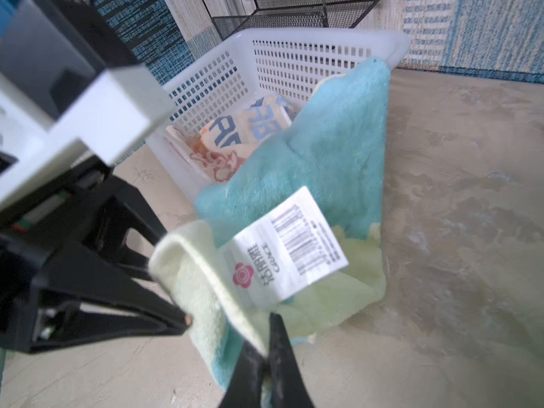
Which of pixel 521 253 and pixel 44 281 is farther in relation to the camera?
pixel 521 253

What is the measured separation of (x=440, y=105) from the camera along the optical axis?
306 mm

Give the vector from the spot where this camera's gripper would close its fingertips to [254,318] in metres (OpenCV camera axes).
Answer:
(-0.003, -0.009, -0.008)

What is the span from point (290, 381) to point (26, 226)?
121mm

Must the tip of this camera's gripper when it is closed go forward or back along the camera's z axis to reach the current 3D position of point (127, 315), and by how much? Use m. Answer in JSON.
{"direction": "forward", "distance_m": 0.034}

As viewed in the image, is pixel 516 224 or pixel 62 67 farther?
pixel 516 224

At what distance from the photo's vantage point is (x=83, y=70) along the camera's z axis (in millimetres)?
70

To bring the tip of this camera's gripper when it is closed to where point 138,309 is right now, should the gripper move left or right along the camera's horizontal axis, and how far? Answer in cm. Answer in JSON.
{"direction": "left", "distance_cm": 6.6}

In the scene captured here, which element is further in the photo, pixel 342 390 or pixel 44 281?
pixel 342 390

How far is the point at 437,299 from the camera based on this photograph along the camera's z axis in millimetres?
192

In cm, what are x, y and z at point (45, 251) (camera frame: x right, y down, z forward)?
(-9.4, 1.8, 9.3)

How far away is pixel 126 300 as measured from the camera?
11.0cm

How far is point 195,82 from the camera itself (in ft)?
1.380

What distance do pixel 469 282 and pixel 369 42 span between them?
0.797ft

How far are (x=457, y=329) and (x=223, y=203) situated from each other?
0.197 metres

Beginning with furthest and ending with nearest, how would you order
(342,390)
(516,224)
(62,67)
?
(516,224)
(342,390)
(62,67)

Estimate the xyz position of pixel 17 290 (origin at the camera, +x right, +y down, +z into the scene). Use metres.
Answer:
(-0.109, 0.035, 0.095)

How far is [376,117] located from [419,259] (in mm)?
125

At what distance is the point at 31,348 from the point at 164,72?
0.621 metres

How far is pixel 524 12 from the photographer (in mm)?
273

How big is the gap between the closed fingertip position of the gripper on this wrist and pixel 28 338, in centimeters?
11.1

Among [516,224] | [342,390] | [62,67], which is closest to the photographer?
[62,67]

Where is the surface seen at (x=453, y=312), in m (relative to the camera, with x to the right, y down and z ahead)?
(0.141, 0.079, 0.184)

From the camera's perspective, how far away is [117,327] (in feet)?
0.407

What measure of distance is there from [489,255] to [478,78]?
0.806 ft

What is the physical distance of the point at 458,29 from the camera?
1.060ft

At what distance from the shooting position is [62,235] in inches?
3.99
